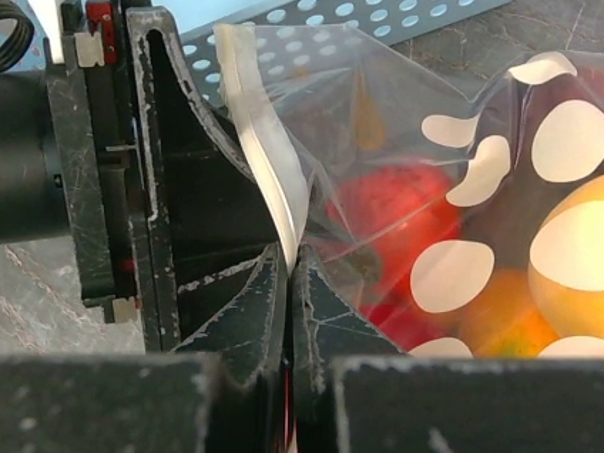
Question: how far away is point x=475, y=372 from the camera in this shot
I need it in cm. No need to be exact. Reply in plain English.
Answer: The distance between the lens and point x=475, y=372 is 3 cm.

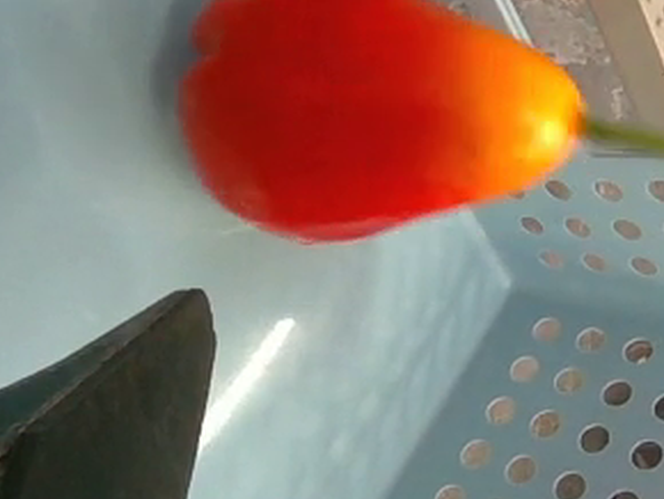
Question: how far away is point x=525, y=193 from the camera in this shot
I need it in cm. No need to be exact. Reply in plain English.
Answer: The distance between the lens and point x=525, y=193 is 25 cm.

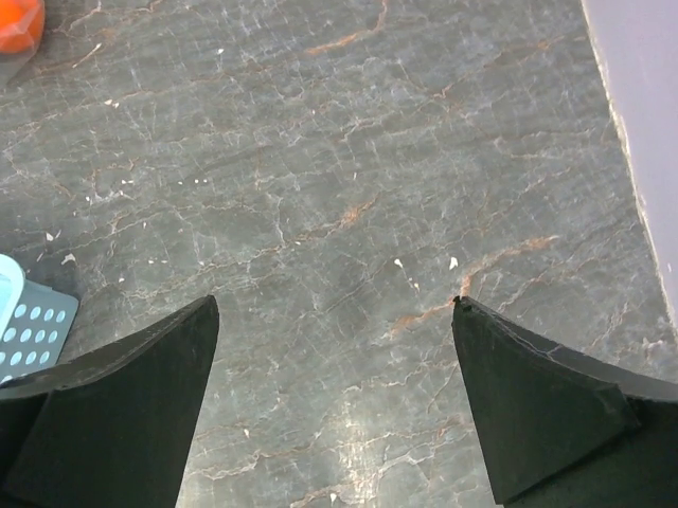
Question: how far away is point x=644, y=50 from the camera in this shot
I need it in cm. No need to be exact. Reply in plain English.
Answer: The distance between the lens and point x=644, y=50 is 40 cm.

